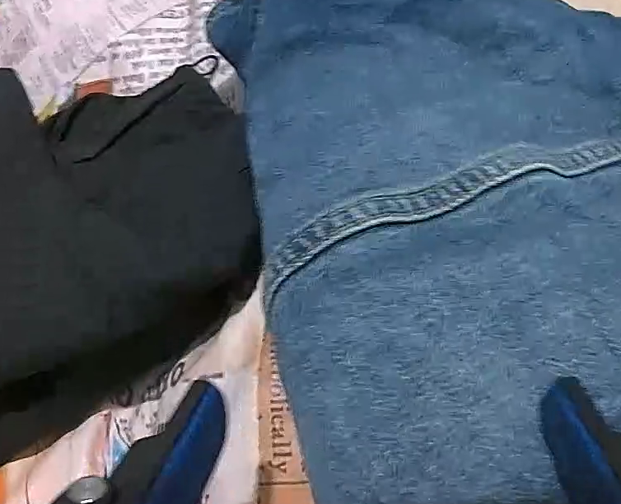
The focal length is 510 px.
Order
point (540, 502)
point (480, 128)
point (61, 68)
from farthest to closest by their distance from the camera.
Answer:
point (61, 68) → point (480, 128) → point (540, 502)

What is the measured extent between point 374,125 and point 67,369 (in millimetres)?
163

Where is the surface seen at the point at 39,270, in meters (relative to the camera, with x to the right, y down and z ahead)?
(-0.111, 0.007, 0.185)

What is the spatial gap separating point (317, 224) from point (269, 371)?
71 millimetres

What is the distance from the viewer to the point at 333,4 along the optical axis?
21.2 centimetres

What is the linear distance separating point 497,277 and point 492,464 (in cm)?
5.4

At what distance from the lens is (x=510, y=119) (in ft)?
0.569

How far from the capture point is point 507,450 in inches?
4.08

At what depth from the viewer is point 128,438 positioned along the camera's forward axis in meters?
0.220

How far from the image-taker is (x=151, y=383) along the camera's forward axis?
224 mm

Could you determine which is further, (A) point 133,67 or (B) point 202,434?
(A) point 133,67

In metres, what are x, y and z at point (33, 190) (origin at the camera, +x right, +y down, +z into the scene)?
(-0.133, -0.029, 0.214)

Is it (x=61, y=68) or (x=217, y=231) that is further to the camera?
(x=61, y=68)

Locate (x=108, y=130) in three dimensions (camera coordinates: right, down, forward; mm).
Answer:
(-135, -79, 308)

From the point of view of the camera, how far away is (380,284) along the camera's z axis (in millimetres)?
139

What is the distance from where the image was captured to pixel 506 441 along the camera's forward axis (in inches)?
4.14

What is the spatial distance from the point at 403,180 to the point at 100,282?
120mm

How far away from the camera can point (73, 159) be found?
0.987 ft

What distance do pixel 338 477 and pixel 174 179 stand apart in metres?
0.156

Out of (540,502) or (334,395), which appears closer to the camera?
(540,502)

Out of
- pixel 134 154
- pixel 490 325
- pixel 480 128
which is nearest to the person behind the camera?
pixel 490 325

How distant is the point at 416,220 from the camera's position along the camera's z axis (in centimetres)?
14.9

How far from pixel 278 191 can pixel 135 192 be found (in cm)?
8.0
